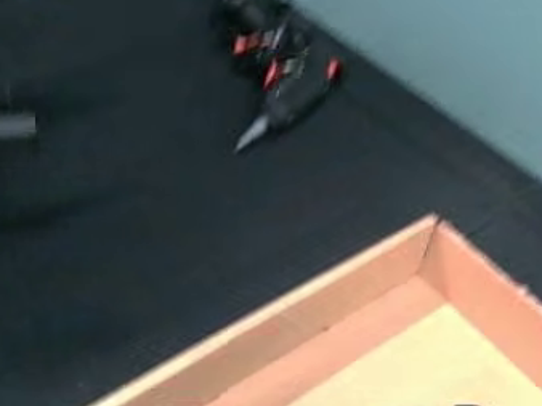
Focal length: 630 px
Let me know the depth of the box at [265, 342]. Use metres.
0.28 m or so.
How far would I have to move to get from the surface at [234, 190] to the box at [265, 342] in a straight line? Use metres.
Close to 0.12 m.
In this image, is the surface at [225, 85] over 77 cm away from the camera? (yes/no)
no
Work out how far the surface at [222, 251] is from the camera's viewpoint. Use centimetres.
34 cm or so.
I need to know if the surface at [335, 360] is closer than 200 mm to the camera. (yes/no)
no
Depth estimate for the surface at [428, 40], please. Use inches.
Estimated at 32 in.
